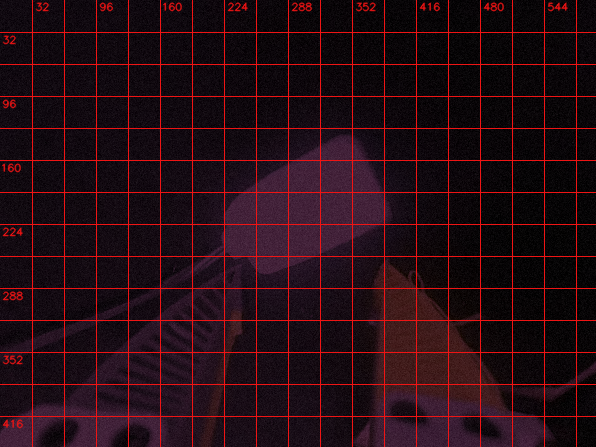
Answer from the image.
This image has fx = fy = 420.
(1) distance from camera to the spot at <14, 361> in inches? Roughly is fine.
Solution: About 8 inches
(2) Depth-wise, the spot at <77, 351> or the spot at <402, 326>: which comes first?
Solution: The spot at <402, 326>
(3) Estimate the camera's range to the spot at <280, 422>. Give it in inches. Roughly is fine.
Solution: About 8 inches
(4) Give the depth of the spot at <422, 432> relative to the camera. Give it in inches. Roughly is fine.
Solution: About 3 inches
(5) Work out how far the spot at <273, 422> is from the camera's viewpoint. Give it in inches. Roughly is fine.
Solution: About 8 inches
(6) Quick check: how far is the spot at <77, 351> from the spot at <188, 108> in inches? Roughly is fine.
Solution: About 5 inches
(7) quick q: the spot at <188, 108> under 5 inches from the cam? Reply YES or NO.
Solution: NO
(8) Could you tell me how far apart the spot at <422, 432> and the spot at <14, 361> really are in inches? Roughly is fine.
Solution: About 8 inches
